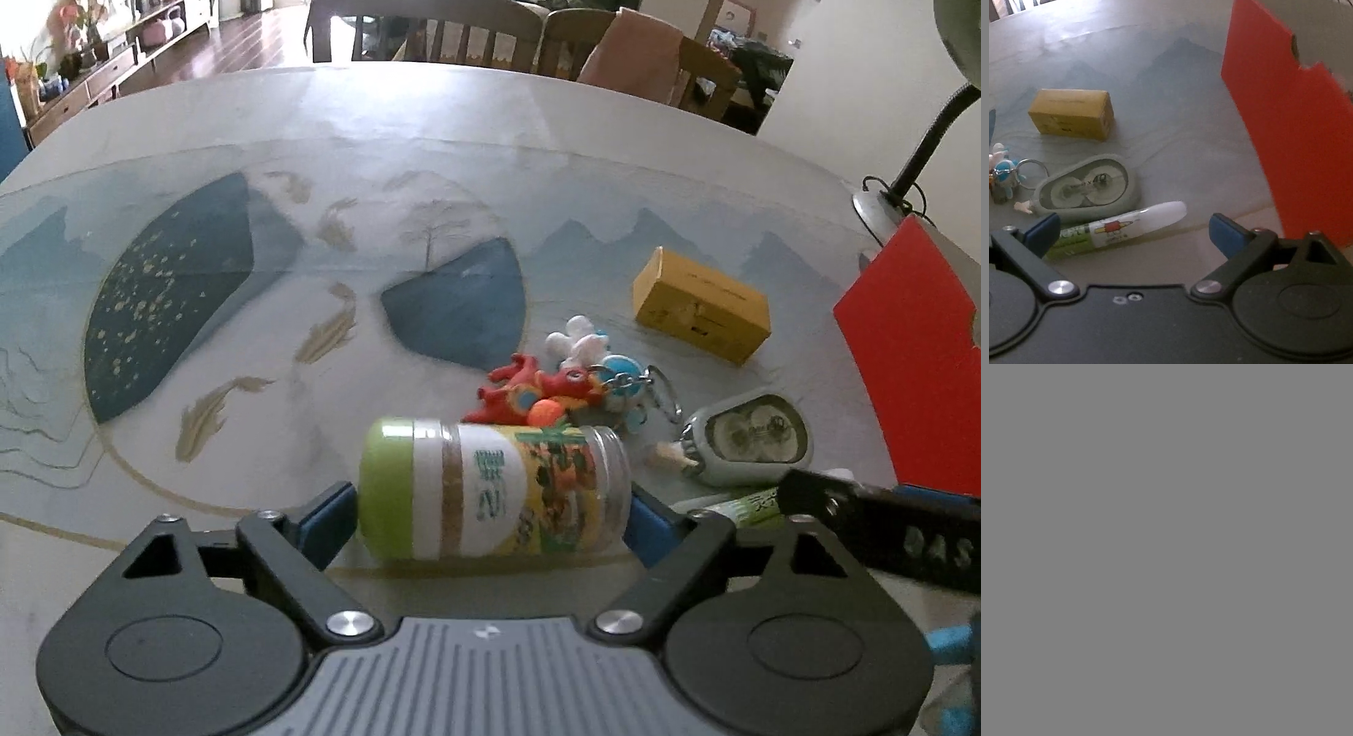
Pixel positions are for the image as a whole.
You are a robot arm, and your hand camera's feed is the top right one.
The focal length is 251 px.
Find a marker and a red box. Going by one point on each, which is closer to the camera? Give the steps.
Marker: pixel (1121, 230), depth ≈ 14.6 cm
Red box: pixel (1305, 136), depth ≈ 11.8 cm
Depths: 11.8 < 14.6
Closer to the camera: red box
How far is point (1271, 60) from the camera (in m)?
0.140
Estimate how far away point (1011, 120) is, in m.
0.220
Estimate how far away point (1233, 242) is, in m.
0.089
